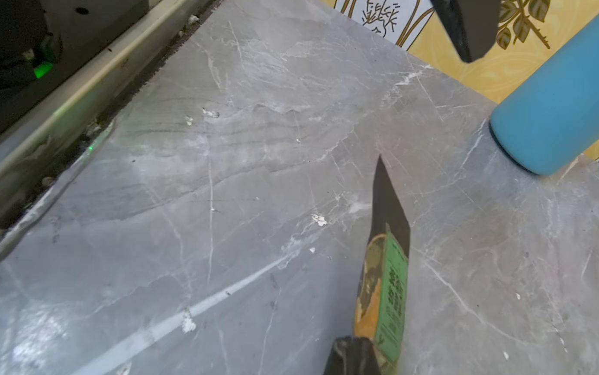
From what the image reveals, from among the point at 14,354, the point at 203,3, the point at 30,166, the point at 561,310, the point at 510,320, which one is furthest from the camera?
the point at 203,3

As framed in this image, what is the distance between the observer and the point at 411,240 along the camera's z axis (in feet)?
0.644

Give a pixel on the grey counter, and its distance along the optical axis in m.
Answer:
(192, 194), 0.167 m

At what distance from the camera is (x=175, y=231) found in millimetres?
154

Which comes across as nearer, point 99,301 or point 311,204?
point 99,301

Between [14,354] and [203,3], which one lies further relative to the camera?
[203,3]

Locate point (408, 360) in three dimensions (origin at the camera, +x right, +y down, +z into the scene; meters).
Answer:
(0.059, 0.086, 0.149)

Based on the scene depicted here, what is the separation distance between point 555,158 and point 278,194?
0.307 m

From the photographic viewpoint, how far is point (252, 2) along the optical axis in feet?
1.007

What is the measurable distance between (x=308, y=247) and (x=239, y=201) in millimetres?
46

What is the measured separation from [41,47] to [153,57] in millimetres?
68

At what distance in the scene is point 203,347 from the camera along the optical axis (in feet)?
0.424

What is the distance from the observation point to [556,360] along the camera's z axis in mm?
179

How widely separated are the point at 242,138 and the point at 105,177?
2.96 inches

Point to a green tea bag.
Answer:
[392, 290]

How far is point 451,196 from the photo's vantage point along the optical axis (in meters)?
0.239

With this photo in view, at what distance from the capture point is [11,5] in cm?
13.4

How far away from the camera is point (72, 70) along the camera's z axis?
0.170 metres

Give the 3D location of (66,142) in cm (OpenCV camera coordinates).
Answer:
(-11.1, -2.0, 16.3)
